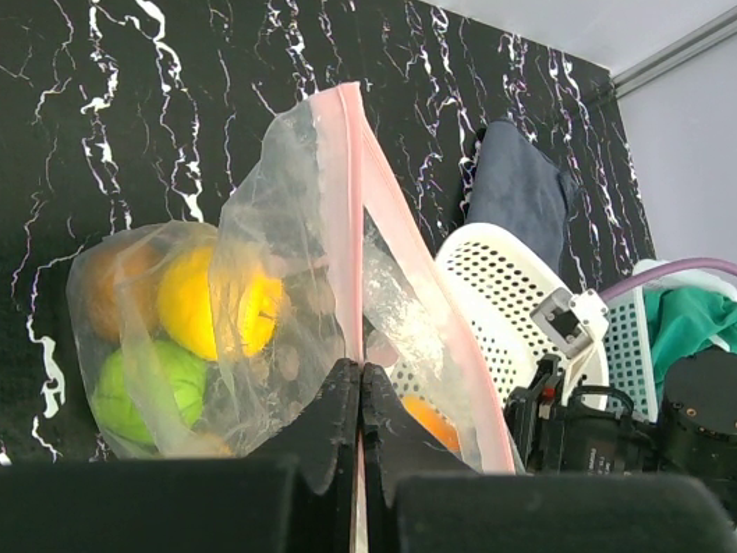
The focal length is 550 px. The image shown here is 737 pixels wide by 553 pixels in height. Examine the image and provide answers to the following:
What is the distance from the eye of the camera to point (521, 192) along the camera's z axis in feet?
2.116

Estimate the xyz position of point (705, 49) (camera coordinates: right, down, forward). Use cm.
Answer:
(50.6, -34.0, 82.0)

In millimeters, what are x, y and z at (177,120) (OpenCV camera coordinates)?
(-155, -127, 447)

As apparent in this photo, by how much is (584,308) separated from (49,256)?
36.2 centimetres

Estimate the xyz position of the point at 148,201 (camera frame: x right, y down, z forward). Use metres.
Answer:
(-0.168, -0.057, 0.417)

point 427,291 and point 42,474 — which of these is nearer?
point 42,474

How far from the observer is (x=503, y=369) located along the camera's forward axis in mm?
578

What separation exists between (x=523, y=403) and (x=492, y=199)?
320 millimetres

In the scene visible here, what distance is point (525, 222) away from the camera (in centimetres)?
63.4

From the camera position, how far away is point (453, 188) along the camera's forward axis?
612 mm

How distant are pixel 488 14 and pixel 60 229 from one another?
58.2 cm

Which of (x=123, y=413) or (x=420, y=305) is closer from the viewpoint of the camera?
(x=420, y=305)

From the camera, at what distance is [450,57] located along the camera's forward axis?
26.27 inches

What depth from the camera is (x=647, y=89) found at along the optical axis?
0.897 m

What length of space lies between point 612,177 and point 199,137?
0.622 meters

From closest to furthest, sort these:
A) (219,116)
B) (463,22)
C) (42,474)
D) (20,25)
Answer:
(42,474)
(20,25)
(219,116)
(463,22)

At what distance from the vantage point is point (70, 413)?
35.1 cm

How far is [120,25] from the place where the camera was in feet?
1.445

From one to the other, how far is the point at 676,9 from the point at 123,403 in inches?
33.46

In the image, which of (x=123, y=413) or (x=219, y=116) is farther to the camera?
(x=219, y=116)

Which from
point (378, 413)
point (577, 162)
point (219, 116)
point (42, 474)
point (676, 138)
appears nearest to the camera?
point (42, 474)

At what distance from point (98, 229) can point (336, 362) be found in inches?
12.37

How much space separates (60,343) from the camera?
359 mm
